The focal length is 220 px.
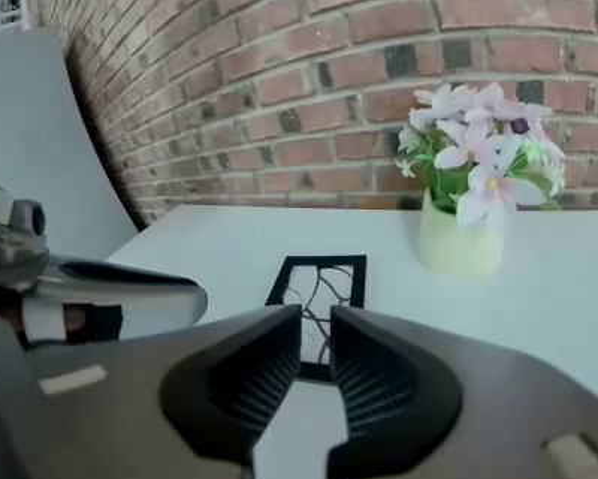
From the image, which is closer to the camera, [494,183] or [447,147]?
[494,183]

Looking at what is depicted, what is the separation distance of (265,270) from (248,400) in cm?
25.6

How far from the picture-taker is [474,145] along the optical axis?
0.15m

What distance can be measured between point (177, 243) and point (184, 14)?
0.46 m

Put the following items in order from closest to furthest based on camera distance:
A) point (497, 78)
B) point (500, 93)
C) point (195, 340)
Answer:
point (195, 340) → point (500, 93) → point (497, 78)

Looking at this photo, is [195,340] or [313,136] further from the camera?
[313,136]

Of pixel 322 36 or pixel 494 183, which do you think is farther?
pixel 322 36

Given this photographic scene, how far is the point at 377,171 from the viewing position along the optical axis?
0.34m

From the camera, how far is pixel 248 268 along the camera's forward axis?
1.116ft

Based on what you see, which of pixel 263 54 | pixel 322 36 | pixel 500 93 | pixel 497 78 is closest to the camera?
pixel 500 93

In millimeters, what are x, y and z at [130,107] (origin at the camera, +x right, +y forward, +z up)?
(-485, 488, 349)

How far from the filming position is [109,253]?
71.9cm

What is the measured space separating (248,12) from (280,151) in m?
0.24

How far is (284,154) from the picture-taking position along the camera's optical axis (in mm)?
391

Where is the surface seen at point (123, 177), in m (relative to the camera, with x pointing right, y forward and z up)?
(-0.704, 0.756, 0.218)

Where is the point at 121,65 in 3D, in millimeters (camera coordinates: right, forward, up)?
(-488, 404, 435)

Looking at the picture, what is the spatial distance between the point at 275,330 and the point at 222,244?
34.7 cm

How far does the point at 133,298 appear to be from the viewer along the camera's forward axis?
10.5cm

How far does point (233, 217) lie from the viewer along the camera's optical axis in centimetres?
47.9

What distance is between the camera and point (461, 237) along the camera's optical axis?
19.0cm

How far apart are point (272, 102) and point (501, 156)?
0.33 meters

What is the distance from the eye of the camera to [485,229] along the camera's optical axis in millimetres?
173

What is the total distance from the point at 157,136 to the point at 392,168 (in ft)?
1.92
